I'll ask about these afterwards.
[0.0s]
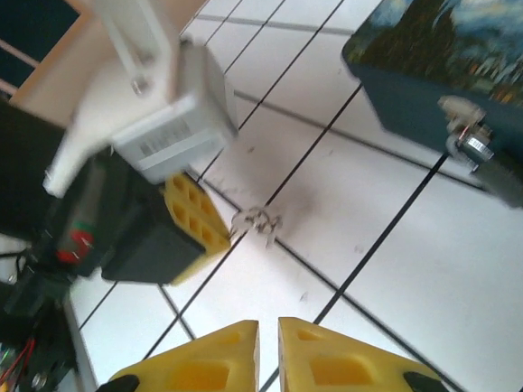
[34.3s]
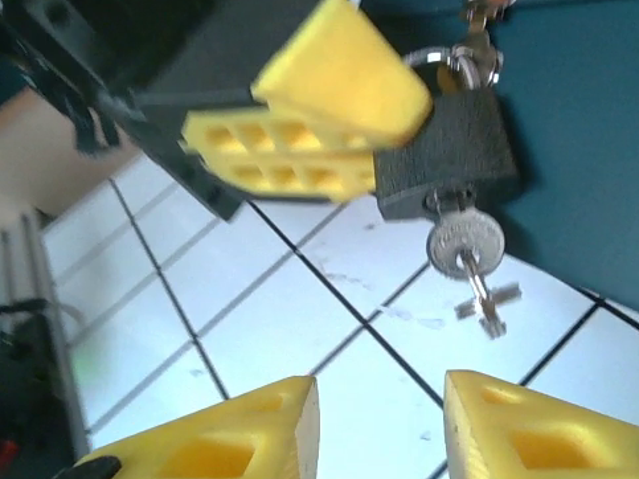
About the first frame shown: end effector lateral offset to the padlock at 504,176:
Right by 118mm
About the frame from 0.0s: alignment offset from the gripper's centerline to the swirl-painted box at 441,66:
Right by 86mm, up by 56mm
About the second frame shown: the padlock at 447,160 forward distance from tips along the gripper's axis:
41mm
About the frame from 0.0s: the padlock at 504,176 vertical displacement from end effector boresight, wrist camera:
Up by 7mm
